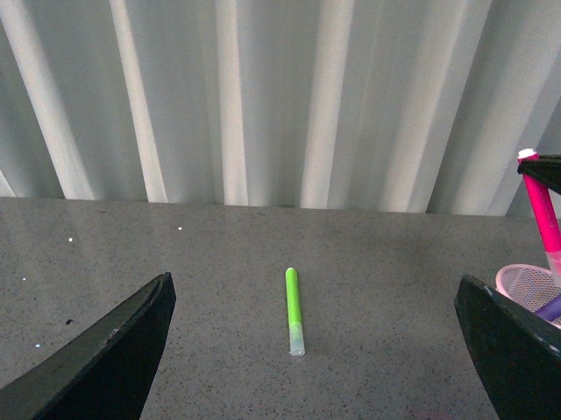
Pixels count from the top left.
> State the distance between the gripper fingertips and the pink pen at (538, 192). Answer in cm.
28.5
